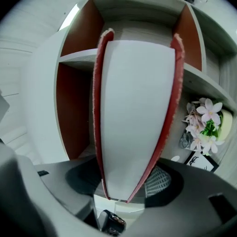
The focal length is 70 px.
what is distance of the spot at pixel <87, 102> to the camera
Use a full sentence.
The spot at pixel <87, 102> has a depth from the camera of 23.9 cm.

Which is more close to camera, the book located at <136, 106> or the spot at pixel <118, 169>? Use a full sentence.
Depth-wise, of the book located at <136, 106> and the spot at pixel <118, 169>, the nearer is the book located at <136, 106>.

Give the depth of the spot at pixel <113, 125> relative to the camera. Use a full sentence.
In camera coordinates, the spot at pixel <113, 125> has a depth of 5.2 cm.

